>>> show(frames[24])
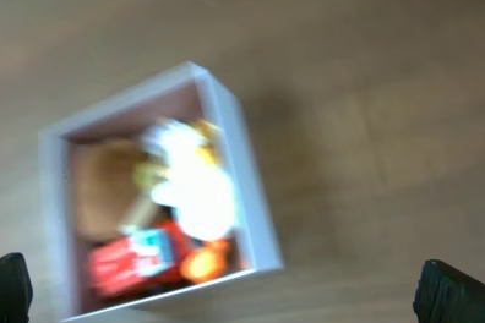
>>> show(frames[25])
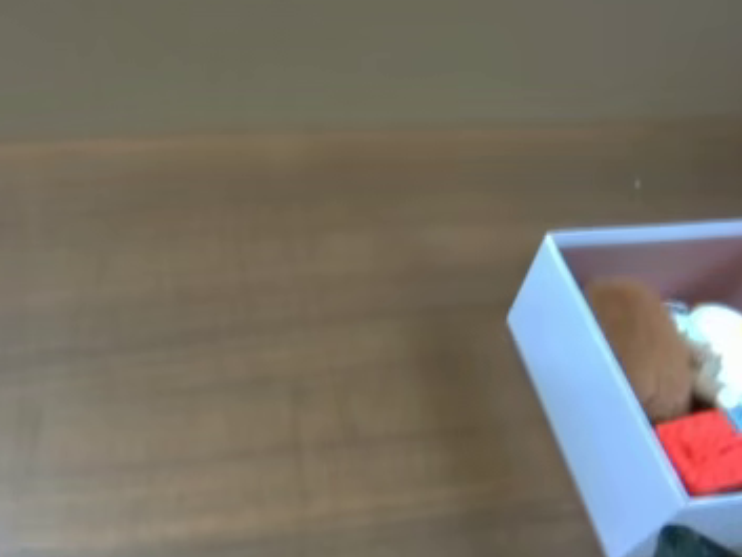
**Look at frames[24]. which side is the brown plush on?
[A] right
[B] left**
B

